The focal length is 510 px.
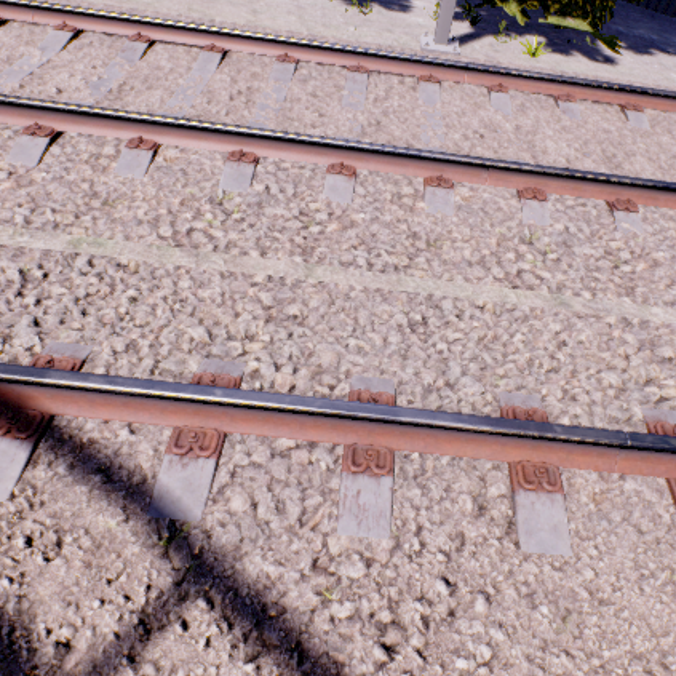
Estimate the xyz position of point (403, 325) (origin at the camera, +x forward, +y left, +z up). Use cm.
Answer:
(310, -41, 9)

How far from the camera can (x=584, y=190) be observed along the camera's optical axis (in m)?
3.99

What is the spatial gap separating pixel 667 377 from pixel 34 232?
13.6ft

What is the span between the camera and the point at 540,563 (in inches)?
86.2

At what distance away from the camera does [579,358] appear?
2.98 meters

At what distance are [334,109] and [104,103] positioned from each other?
2.04m

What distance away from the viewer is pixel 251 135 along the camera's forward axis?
3.94 meters

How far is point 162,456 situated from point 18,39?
5.19m

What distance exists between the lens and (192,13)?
6.61 metres

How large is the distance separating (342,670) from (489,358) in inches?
66.3

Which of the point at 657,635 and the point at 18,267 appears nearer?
the point at 657,635

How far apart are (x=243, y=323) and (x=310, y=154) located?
5.74 feet

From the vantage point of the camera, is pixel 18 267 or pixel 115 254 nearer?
pixel 18 267

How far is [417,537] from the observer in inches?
88.0

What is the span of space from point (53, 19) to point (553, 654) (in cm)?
687

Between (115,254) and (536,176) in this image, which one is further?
(536,176)

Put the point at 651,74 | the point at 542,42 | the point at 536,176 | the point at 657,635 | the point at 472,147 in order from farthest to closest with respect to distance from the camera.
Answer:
the point at 542,42
the point at 651,74
the point at 472,147
the point at 536,176
the point at 657,635

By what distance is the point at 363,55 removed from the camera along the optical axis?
5311 millimetres

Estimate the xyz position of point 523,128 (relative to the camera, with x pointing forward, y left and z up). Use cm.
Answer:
(486, -188, 213)

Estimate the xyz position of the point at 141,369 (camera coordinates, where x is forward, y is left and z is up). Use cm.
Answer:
(269, 97, -14)

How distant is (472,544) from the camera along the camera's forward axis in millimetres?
2227

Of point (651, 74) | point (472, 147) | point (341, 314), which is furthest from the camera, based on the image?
point (651, 74)

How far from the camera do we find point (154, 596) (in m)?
2.07
